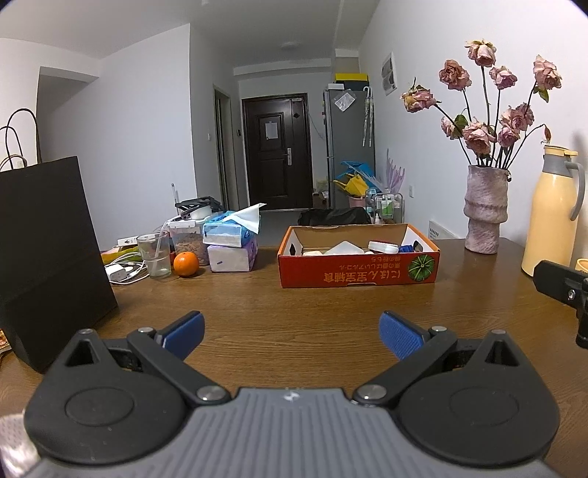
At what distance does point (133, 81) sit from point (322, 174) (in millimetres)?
3443

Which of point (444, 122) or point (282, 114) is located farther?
point (282, 114)

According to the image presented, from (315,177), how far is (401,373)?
4915 millimetres

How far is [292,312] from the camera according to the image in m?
0.47

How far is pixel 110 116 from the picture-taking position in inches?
98.66

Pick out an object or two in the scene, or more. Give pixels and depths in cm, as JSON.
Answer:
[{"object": "box", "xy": [358, 270], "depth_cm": 52.5}]

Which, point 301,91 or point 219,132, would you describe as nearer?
point 219,132

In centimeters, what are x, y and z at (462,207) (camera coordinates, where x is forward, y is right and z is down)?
(118.5, 85.4, -18.8)

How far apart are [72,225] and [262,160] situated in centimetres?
460.3

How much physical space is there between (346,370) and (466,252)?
1.835 feet

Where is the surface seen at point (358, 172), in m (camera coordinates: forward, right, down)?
(2.451, 0.616, -0.680)

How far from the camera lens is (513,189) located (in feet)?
2.49

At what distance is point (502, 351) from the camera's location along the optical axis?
7.6cm

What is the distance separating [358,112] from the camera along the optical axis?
2.87 m

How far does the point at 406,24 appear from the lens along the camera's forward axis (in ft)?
4.50

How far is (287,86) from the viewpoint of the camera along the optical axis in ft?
14.02

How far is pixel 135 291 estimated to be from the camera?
1.857 ft

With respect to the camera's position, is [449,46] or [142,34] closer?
[449,46]
